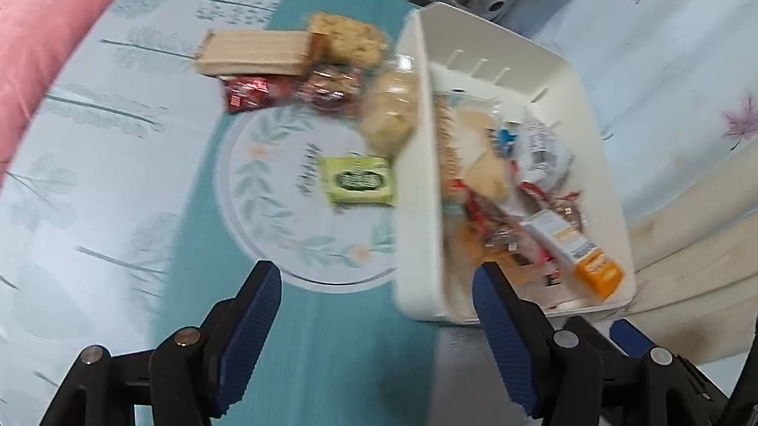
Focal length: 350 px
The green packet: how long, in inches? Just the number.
2.5
